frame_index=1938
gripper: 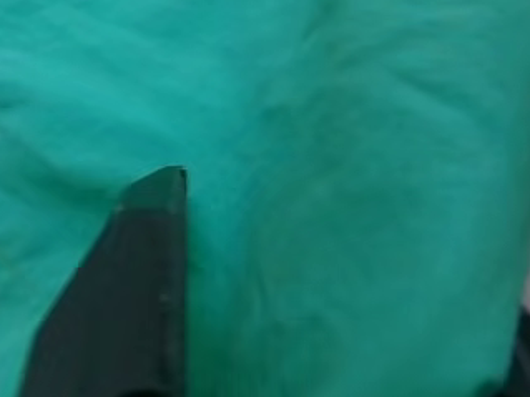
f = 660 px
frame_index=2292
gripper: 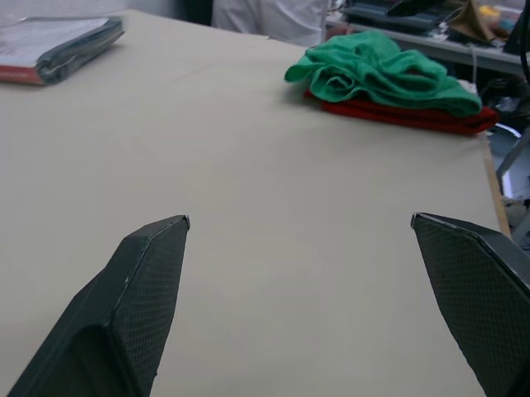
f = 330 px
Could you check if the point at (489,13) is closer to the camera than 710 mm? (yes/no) no
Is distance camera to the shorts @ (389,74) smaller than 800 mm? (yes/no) yes
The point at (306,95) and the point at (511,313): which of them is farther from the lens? point at (306,95)
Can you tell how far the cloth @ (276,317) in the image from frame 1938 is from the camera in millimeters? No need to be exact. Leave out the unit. 72
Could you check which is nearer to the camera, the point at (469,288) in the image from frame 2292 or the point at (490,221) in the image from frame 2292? point at (469,288) in the image from frame 2292
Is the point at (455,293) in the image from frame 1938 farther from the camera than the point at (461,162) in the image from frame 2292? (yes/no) no
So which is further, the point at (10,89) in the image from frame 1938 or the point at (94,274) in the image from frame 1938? point at (10,89) in the image from frame 1938
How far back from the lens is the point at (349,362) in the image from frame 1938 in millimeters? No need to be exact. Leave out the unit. 64
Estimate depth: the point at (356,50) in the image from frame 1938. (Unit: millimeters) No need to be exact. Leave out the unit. 75
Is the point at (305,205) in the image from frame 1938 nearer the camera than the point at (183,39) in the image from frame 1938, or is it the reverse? point at (305,205) in the image from frame 1938
